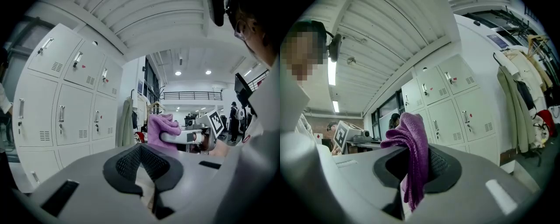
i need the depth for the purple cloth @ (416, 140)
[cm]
8.4 centimetres
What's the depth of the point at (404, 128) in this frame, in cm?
9.8 centimetres
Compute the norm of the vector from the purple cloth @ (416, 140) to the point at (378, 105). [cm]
348.1 centimetres
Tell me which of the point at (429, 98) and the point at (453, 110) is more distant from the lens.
The point at (429, 98)
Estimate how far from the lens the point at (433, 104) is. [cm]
70.6 centimetres
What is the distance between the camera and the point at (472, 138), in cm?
47.4 centimetres
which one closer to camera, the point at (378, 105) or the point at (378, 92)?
The point at (378, 92)
